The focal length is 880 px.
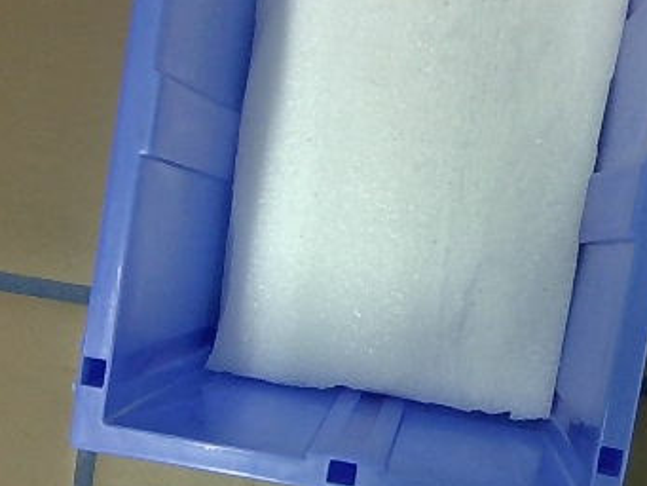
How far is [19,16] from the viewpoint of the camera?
47.5 centimetres

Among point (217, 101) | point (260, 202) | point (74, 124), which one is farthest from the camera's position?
point (74, 124)

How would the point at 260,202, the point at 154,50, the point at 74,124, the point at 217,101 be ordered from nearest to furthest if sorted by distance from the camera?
the point at 154,50
the point at 217,101
the point at 260,202
the point at 74,124

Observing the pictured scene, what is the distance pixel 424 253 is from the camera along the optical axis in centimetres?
41.6

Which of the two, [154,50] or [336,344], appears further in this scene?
[336,344]

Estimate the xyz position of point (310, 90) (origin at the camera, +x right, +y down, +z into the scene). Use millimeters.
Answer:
(-6, -71, 423)

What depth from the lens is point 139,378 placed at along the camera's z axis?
13.97 inches

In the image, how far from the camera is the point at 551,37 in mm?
409

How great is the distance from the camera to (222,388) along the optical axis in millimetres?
410

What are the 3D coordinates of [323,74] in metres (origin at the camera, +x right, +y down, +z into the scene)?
(0.001, -0.078, 0.423)

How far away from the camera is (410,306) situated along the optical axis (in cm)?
41.7

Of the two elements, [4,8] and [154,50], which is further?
[4,8]

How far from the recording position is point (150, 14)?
0.325m

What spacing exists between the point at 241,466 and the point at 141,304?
2.93 inches

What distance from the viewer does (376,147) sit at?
1.375 ft

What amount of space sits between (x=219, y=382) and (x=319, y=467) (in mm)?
113

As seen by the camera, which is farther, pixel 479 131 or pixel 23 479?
pixel 23 479

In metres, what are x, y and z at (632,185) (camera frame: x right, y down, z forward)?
(0.115, -0.022, 0.320)

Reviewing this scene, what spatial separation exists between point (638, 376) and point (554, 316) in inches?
4.26

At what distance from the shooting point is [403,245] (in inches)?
16.43

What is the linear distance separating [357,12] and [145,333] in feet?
0.589

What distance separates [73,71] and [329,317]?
183 mm

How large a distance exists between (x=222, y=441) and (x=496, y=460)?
111mm
